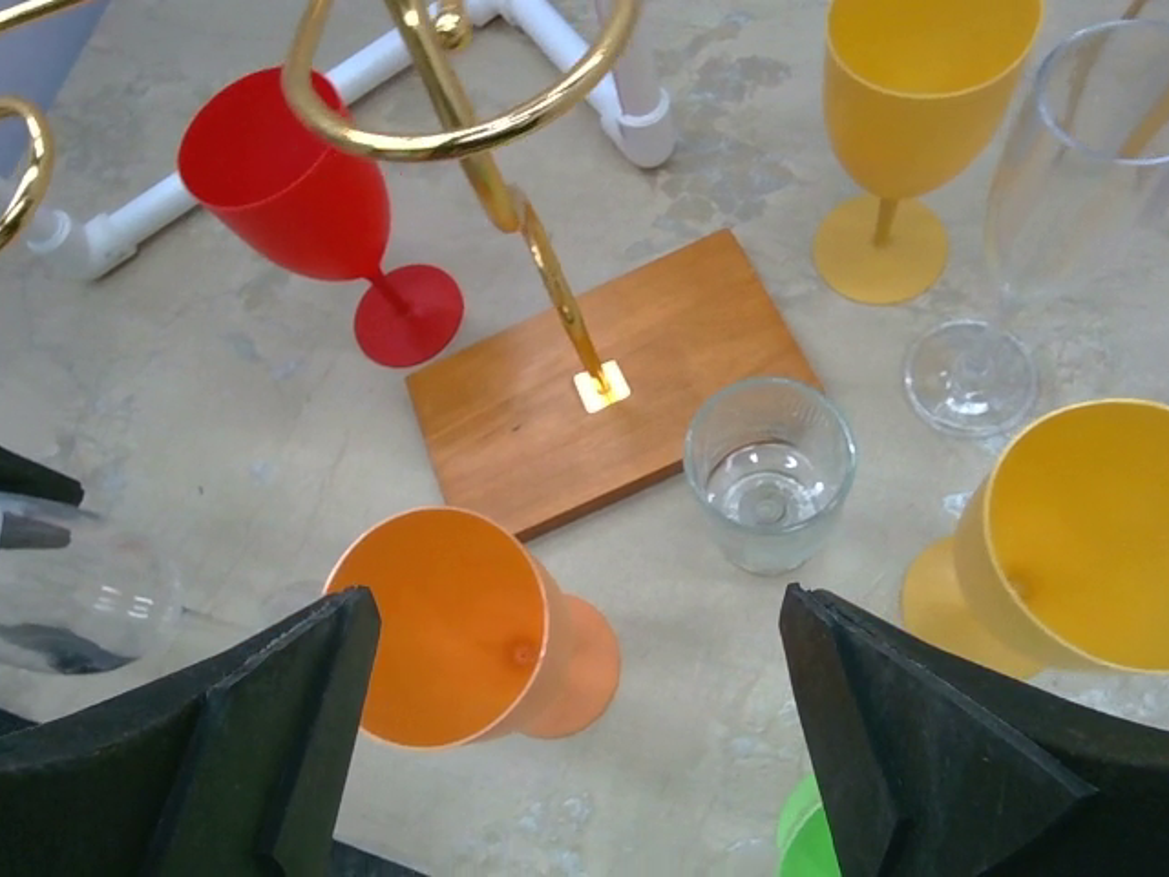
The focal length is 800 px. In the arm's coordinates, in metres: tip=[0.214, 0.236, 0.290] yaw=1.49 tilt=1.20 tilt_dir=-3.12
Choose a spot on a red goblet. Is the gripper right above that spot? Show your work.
Red goblet: pixel (293, 192)
Where the gripper would land: (717, 697)
Error right in the image ~ -0.158 m
Error up in the image ~ 0.203 m
Image right, in the arm's axes = (cos(yaw), sin(yaw)) = (cos(1.49), sin(1.49)) = (0.081, 0.997)
Image up, in the arm's axes = (-sin(yaw), cos(yaw)) = (-0.997, 0.081)
Move = error right * image right + error up * image up = -0.158 * (0.081, 0.997) + 0.203 * (-0.997, 0.081) = (-0.215, -0.141) m
Target = tip + move = (0.214, 0.236) + (-0.215, -0.141) = (-0.001, 0.095) m
Distance to move = sqrt((-0.215)**2 + (-0.141)**2) = 0.257 m
Lined up (within 0.02 m)? 0.257 >= 0.02, so no
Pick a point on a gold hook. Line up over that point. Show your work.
Gold hook: pixel (8, 108)
Where the gripper would land: (717, 697)
Error right in the image ~ -0.103 m
Error up in the image ~ 0.089 m
Image right, in the arm's axes = (cos(yaw), sin(yaw)) = (cos(1.49), sin(1.49)) = (0.081, 0.997)
Image up, in the arm's axes = (-sin(yaw), cos(yaw)) = (-0.997, 0.081)
Move = error right * image right + error up * image up = -0.103 * (0.081, 0.997) + 0.089 * (-0.997, 0.081) = (-0.097, -0.095) m
Target = tip + move = (0.214, 0.236) + (-0.097, -0.095) = (0.117, 0.141) m
Distance to move = sqrt((-0.097)**2 + (-0.095)**2) = 0.136 m
Already lined up (within 0.02 m)? 0.136 >= 0.02, so no
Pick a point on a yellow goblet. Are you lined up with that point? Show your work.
Yellow goblet: pixel (921, 64)
Where the gripper would land: (717, 697)
Error right in the image ~ 0.119 m
Error up in the image ~ 0.265 m
Image right, in the arm's axes = (cos(yaw), sin(yaw)) = (cos(1.49), sin(1.49)) = (0.081, 0.997)
Image up, in the arm's axes = (-sin(yaw), cos(yaw)) = (-0.997, 0.081)
Move = error right * image right + error up * image up = 0.119 * (0.081, 0.997) + 0.265 * (-0.997, 0.081) = (-0.255, 0.140) m
Target = tip + move = (0.214, 0.236) + (-0.255, 0.140) = (-0.041, 0.376) m
Distance to move = sqrt((-0.255)**2 + 0.140**2) = 0.291 m
Lined up (within 0.02 m)? 0.291 >= 0.02, so no
